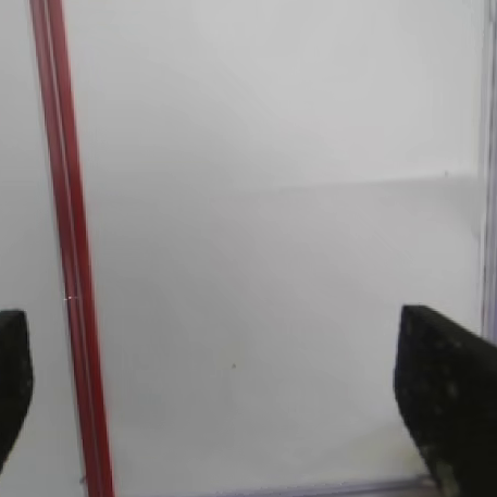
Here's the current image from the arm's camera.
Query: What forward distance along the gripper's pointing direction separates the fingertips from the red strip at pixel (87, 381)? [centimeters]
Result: 7.6 cm along the approach axis.
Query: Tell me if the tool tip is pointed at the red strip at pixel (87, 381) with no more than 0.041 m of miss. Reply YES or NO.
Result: NO.
